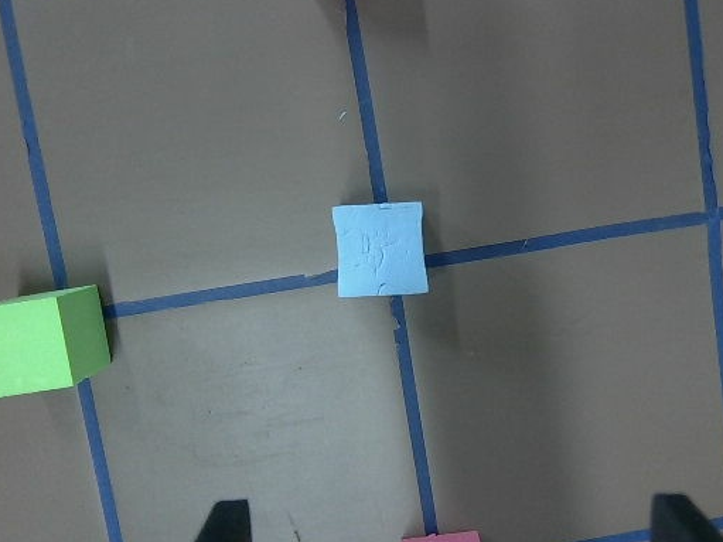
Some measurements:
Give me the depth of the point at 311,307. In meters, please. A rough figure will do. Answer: Approx. 0.49 meters.
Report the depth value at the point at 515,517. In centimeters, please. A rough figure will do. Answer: Approx. 50 centimeters.
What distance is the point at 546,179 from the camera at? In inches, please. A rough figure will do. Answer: Approx. 19 inches.
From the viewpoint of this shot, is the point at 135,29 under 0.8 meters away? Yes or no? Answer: Yes.
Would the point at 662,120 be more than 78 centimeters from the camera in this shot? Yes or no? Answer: No.
